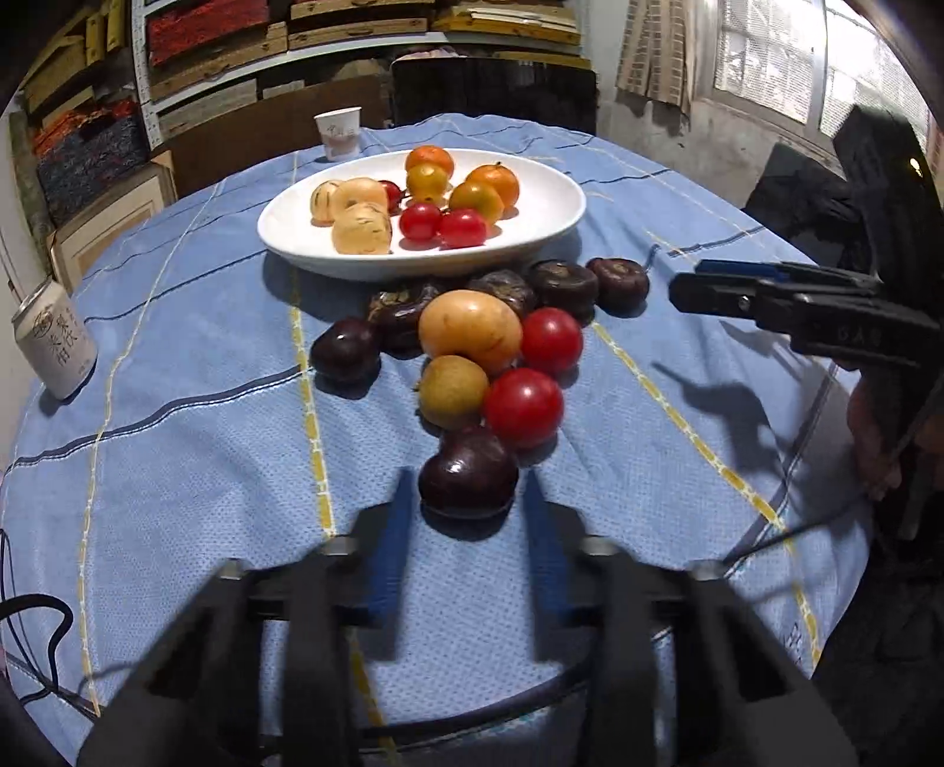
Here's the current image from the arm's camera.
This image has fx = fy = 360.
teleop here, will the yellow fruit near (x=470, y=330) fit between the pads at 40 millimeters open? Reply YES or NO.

YES

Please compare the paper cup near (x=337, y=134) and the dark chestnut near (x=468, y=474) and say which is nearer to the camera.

The dark chestnut is the nearer one.

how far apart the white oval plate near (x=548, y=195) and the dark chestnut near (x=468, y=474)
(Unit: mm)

roughly 267 millimeters

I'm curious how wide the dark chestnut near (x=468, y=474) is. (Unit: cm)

Looks like 3.0 centimeters.

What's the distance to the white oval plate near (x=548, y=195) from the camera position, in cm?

It's about 28.0 centimeters away.

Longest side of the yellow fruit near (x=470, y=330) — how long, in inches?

1.7 inches or so.

